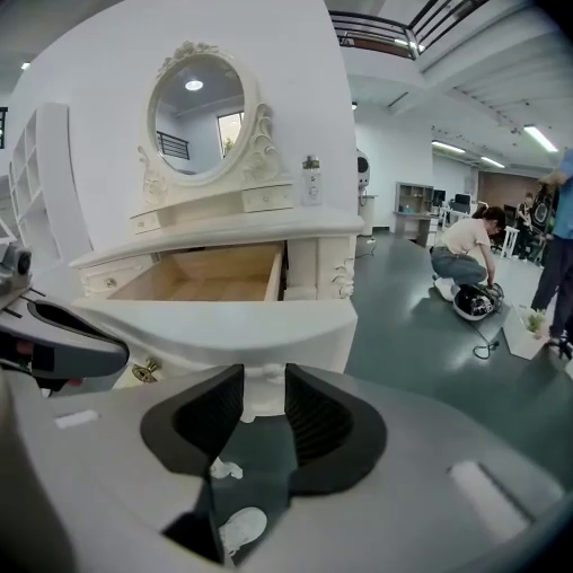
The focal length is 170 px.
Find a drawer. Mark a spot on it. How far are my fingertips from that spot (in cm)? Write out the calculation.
Where the fingertips would meet: at (257, 362), depth: about 10.7 cm
Drawer: at (279, 195), depth: about 52.8 cm
Forward = object depth - fingertip depth = 52.8 - 10.7 = 42.1 cm
Right of the fingertips: about 4.5 cm
Down from the fingertips: about -33.9 cm
Distance = sqrt(forward^2 + right^2 + down^2) = sqrt(42.1^2 + 4.5^2 + (-33.9)^2) = 54.2 cm
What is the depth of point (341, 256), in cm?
32.8
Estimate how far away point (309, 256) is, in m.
0.362
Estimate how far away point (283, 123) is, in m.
0.514
